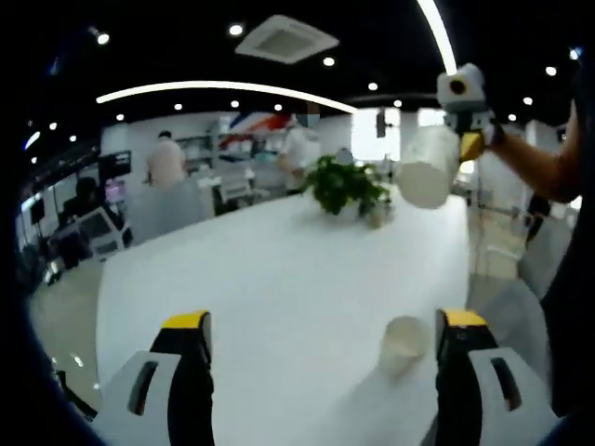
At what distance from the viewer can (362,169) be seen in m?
0.806

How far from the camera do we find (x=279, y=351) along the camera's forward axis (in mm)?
307

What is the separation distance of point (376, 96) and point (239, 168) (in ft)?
12.872

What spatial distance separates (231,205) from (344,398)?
319.3 cm

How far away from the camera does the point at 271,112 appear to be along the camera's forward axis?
17.602 feet

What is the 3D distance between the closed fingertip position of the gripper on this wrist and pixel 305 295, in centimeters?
35.4

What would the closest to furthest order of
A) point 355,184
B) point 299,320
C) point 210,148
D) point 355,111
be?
point 299,320, point 355,184, point 210,148, point 355,111

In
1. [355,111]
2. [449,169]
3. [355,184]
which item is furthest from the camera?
[355,111]

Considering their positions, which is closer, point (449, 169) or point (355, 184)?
point (449, 169)

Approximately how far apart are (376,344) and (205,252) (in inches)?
25.33

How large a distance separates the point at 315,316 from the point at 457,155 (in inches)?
15.18

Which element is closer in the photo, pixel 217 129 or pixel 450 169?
pixel 450 169

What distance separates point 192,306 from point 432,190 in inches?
20.87

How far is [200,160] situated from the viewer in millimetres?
4118

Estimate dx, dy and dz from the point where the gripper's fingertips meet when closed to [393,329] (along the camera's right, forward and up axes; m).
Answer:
(0.109, 0.113, -0.090)

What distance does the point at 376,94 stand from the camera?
4.135 meters

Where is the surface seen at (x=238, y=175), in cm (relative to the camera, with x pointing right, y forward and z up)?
(-124.2, 286.5, 84.4)

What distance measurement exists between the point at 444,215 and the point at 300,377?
1.168 m

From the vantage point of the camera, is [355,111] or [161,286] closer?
[161,286]

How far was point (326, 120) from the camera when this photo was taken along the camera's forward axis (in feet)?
20.713

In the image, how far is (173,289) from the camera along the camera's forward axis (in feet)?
1.455

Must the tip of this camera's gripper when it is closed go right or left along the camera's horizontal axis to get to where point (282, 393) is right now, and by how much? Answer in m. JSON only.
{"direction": "left", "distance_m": 0.053}

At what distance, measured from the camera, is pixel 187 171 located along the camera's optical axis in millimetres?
3922

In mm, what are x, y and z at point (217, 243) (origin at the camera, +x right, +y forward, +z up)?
(-404, 725, -60)

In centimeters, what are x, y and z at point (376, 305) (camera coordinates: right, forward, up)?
(13.6, 41.8, -17.5)

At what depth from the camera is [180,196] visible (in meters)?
0.885

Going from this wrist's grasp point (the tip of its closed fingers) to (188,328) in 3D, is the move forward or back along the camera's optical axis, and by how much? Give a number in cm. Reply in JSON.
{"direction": "back", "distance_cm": 4.8}
